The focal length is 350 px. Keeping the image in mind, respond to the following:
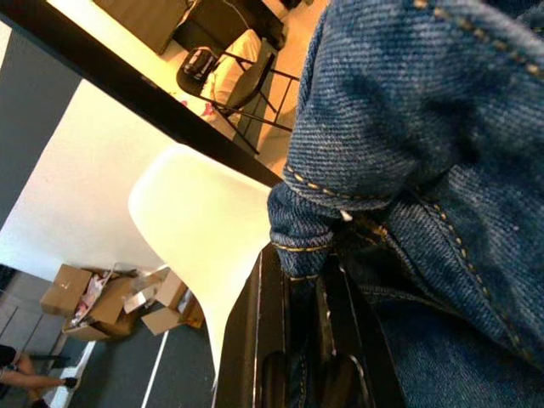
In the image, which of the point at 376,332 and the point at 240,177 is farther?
the point at 240,177

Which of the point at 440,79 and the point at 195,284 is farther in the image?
the point at 195,284

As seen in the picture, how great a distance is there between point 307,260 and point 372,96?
0.125ft

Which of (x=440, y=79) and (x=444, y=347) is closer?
(x=440, y=79)

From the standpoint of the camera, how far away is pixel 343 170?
66mm

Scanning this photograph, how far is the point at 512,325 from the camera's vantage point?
0.223 feet

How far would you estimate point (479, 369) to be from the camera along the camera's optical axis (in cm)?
10.4

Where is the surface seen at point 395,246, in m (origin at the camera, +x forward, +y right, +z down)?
(0.084, 0.029, 0.011)

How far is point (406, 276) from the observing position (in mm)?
87

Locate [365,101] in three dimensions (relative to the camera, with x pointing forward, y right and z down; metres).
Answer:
(0.061, 0.016, -0.018)

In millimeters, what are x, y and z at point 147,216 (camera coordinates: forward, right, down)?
(890, -326, 36)

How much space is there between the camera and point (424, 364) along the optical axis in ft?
0.320

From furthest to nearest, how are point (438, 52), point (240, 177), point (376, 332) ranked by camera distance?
point (240, 177) > point (376, 332) > point (438, 52)

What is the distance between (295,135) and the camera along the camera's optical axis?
69 mm

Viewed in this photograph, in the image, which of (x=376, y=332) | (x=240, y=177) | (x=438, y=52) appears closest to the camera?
(x=438, y=52)

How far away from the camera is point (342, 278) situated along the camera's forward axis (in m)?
0.091

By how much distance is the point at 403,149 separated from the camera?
6.3 cm

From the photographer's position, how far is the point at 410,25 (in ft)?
0.183

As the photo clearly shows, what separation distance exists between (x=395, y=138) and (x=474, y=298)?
39mm

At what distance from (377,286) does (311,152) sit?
4.7 cm

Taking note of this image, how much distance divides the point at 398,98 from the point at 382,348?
51 mm
